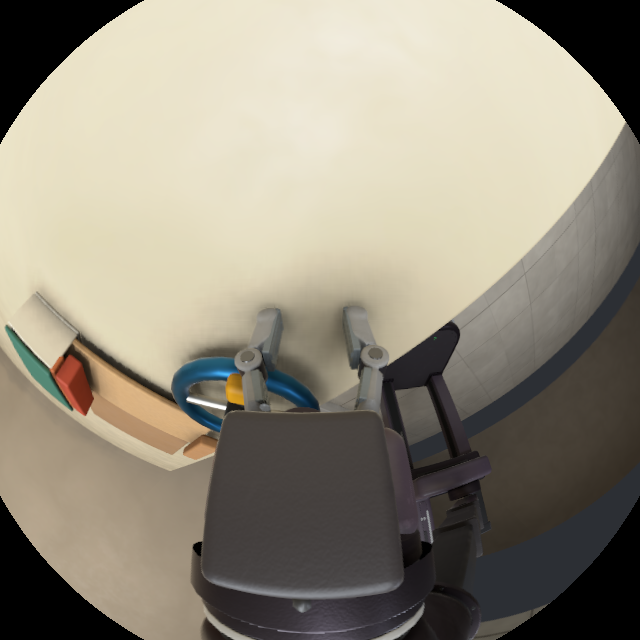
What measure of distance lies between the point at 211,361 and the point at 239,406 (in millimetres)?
49

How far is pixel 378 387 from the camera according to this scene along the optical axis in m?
0.084

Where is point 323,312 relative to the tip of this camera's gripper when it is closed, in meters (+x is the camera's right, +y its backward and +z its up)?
(0.006, -0.007, 0.009)

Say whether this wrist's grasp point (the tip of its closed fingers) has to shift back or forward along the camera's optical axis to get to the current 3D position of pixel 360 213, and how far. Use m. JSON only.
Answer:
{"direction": "back", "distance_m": 0.029}

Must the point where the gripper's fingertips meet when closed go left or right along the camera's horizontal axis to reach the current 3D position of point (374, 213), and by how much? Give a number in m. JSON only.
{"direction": "right", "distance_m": 0.029}

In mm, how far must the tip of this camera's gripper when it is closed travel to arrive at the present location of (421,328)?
75

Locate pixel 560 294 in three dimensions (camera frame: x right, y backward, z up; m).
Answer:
(2.304, -1.182, 0.244)

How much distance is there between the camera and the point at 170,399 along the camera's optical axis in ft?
0.647

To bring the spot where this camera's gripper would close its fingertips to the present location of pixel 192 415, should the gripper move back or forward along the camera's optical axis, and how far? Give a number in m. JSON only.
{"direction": "forward", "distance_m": 0.043}

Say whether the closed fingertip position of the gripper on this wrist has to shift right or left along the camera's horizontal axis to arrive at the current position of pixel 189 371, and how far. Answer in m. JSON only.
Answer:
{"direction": "left", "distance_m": 0.081}

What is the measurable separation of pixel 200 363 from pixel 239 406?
0.163ft

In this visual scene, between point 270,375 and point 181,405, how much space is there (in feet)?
0.318

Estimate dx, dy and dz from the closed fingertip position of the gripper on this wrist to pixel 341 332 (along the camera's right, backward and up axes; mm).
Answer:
(18, -17, -3)

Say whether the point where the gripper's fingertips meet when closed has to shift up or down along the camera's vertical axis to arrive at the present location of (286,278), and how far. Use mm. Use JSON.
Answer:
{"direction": "up", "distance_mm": 26}

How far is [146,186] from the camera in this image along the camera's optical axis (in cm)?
7.2

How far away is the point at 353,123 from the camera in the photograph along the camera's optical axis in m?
0.065

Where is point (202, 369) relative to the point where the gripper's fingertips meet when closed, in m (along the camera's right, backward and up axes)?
(-0.069, -0.002, -0.026)

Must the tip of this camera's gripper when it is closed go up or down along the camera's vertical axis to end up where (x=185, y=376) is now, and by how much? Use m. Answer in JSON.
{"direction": "down", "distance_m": 0.033}

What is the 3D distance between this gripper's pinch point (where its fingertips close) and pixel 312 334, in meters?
0.018

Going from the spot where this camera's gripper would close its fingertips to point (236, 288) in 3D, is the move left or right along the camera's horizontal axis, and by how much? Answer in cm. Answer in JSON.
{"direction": "left", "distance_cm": 4.2}
